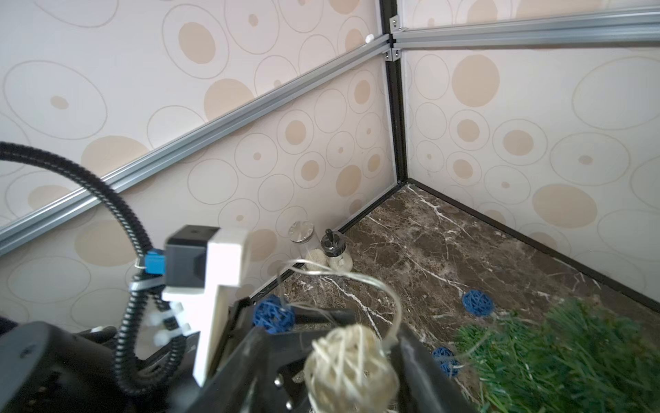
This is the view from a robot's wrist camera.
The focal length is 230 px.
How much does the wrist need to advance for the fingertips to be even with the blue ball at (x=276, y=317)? To be level with the blue ball at (x=276, y=317), the gripper must still advance 0.058 metres.
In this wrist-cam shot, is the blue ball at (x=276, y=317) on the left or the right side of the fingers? The side of the gripper that the blue ball at (x=276, y=317) is on is the left.
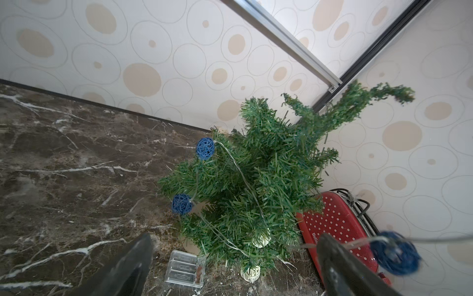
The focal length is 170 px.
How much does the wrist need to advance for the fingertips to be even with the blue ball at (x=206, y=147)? To be level with the blue ball at (x=206, y=147), the gripper must still advance 0.131 metres.
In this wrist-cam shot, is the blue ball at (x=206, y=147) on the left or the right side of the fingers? The side of the gripper that the blue ball at (x=206, y=147) is on is the left.
